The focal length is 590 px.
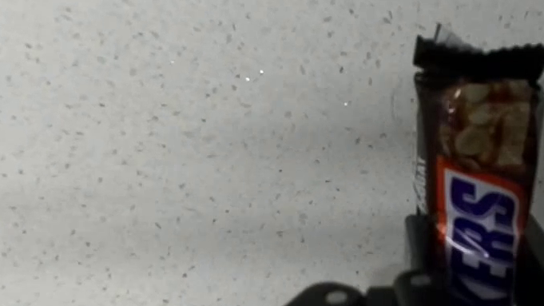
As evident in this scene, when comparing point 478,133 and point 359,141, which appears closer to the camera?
point 478,133

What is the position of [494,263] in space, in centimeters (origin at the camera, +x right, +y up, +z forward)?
(5.5, -2.7, 13.8)

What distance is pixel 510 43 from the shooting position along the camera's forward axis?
0.845 feet

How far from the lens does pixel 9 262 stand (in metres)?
0.338

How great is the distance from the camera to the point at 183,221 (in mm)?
312

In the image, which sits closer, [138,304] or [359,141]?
[359,141]

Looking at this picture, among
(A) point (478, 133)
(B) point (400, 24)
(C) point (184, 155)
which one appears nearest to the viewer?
(A) point (478, 133)

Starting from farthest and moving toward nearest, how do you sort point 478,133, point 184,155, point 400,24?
point 184,155, point 400,24, point 478,133

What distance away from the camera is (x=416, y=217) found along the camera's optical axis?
0.526ft

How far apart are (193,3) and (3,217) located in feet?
0.505

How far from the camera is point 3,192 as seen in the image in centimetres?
32.4

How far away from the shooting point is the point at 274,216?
0.302m

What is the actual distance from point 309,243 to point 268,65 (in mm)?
93

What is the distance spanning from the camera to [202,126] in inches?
11.56

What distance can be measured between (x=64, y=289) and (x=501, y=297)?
0.263 metres

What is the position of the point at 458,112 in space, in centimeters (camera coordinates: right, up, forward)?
(4.4, 1.0, 13.4)

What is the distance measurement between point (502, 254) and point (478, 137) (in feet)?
0.100

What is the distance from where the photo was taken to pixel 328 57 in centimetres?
27.3

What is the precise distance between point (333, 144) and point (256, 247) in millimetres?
70

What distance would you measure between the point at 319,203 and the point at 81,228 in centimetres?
12.5

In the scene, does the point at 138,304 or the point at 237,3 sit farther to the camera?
the point at 138,304

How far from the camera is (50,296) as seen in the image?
13.41 inches

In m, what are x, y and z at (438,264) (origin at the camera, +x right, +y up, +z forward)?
(0.040, -0.027, 0.137)
